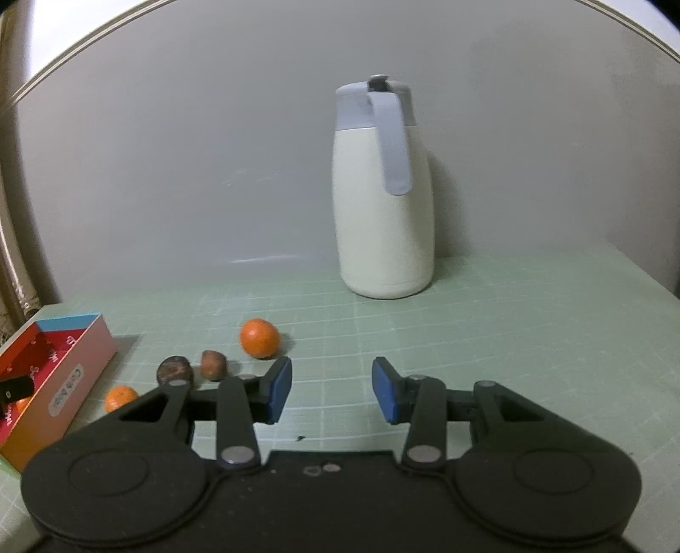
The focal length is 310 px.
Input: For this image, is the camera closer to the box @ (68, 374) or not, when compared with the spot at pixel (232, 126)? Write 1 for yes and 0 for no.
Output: 1
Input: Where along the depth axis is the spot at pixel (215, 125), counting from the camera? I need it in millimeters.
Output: The depth is 423 millimeters.
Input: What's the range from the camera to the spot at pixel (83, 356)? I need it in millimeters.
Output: About 273 millimeters.
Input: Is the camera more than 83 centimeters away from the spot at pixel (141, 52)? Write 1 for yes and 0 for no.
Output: 0
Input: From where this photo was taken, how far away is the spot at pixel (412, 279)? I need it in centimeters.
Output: The depth is 38.0 centimeters.
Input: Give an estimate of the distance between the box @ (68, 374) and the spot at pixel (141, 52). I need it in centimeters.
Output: Straight line: 51.4 centimeters.
